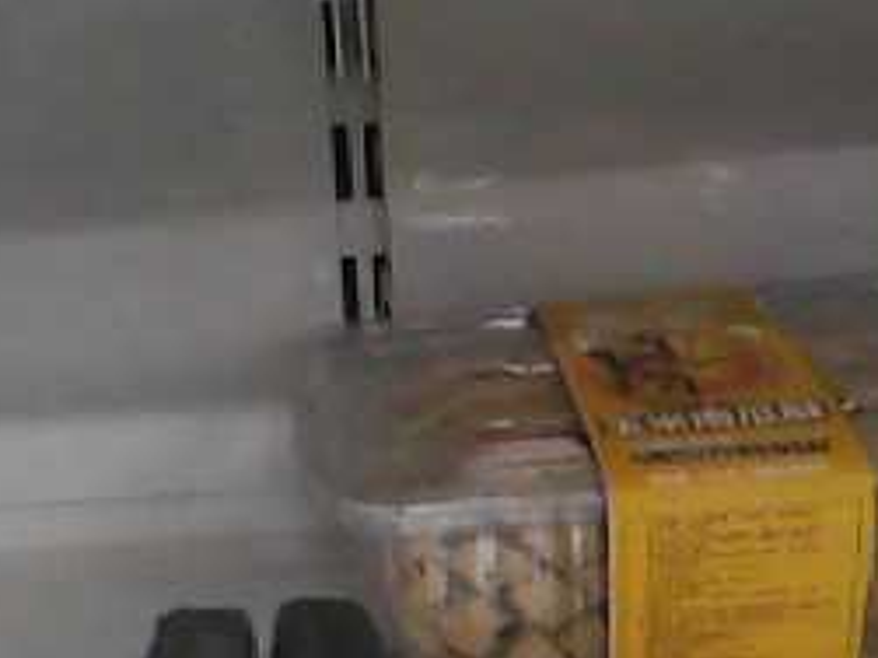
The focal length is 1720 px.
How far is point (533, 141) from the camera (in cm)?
61.1
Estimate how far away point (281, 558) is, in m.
0.644
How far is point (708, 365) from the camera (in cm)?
54.2
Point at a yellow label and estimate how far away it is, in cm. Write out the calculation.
Location: (736, 477)
Edge pixels: (611, 521), (869, 475)
Size in the image = sqrt((869 - 611)^2 + (521 - 475)^2) = 262 px
Physical size ≈ 7.1 cm
Depth = focal length * physical size / size in the image = 1720 * 7.1 / 262 = 46.6 cm
